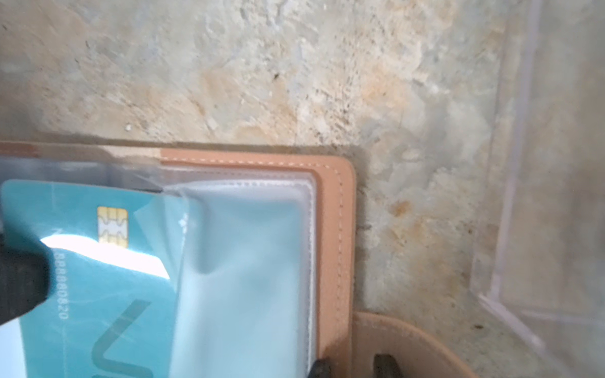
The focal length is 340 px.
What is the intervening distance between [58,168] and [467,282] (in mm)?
129

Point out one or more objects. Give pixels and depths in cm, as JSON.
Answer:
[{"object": "teal credit card", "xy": [102, 317], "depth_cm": 11.6}, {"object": "tan-pink card holder", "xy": [335, 223], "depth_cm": 9.4}]

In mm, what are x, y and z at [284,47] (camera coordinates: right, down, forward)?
(-4, -37, 97)

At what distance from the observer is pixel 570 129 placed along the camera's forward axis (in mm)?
75

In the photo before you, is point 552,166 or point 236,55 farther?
point 236,55

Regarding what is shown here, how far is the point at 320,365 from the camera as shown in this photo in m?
0.091

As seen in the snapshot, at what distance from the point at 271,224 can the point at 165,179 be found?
34 millimetres

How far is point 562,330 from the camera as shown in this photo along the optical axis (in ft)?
0.269

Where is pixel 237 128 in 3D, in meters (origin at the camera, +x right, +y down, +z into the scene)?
(-0.018, -0.017, 0.104)

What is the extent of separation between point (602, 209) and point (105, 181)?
13.9 cm

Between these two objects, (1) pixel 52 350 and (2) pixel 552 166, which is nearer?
(2) pixel 552 166

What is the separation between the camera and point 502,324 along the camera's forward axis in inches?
3.43

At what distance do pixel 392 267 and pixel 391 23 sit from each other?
6.2cm

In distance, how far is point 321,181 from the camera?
0.094m

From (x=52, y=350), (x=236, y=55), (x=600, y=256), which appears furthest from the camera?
(x=52, y=350)

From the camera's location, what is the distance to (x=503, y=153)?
3.18 inches

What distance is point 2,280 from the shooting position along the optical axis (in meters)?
0.110

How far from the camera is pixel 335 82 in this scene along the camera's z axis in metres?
0.093
